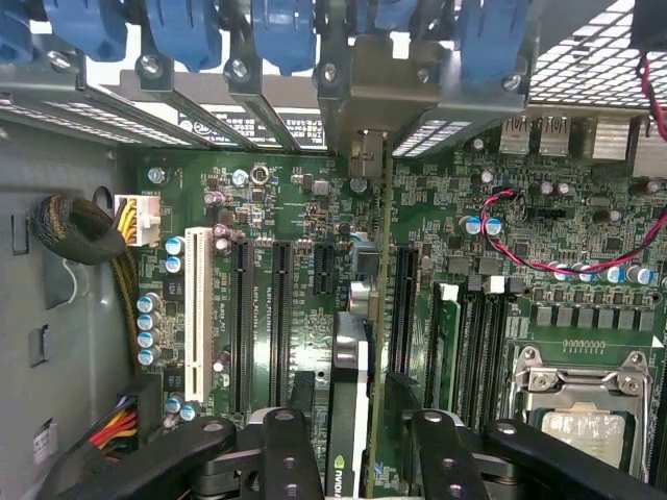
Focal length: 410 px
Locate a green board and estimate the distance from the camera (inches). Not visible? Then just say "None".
x=302, y=259, 8.2 in

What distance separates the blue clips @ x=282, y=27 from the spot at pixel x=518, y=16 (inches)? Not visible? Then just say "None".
Around 1.7 in.

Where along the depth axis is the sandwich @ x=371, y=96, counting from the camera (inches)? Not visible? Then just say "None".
None

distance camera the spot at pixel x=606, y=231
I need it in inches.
Around 8.0 in.

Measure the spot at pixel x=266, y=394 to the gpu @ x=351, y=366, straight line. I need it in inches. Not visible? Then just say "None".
Just about 3.8 in.

